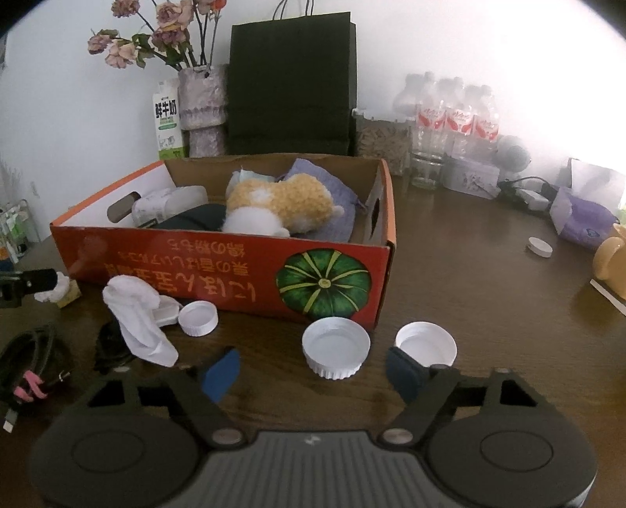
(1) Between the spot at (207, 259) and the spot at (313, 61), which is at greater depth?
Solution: The spot at (313, 61)
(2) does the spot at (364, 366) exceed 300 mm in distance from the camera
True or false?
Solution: False
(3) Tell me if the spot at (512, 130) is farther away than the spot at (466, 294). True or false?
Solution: True
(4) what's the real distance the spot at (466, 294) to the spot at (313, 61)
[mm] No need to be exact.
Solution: 472 mm
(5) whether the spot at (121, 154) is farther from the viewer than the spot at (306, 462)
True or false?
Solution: True
